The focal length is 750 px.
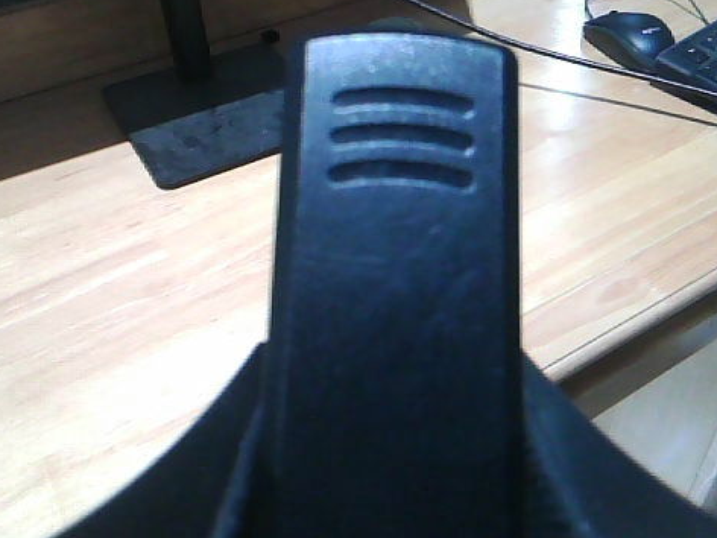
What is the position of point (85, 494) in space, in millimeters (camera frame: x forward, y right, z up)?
(423, -147, -121)

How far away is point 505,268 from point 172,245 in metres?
0.504

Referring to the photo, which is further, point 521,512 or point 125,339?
point 125,339

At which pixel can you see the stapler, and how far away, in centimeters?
[397, 253], 9.2 centimeters

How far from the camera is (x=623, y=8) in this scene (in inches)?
33.01

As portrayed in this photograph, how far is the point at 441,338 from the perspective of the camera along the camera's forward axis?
8.9 centimetres

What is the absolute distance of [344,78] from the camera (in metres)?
0.099

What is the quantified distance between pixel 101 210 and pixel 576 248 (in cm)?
37.3

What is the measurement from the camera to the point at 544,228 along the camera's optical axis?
56.5 cm

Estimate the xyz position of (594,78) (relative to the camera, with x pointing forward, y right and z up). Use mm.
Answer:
(731, 237, 191)

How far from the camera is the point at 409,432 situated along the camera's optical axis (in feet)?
0.275

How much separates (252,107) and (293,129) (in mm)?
614

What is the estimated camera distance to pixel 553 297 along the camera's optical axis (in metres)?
0.510

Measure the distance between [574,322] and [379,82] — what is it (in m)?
0.425

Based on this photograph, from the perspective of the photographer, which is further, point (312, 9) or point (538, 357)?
point (312, 9)

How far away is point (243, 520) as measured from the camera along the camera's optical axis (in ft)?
0.238

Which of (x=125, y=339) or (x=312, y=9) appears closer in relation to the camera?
(x=125, y=339)

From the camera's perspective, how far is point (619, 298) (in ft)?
1.685
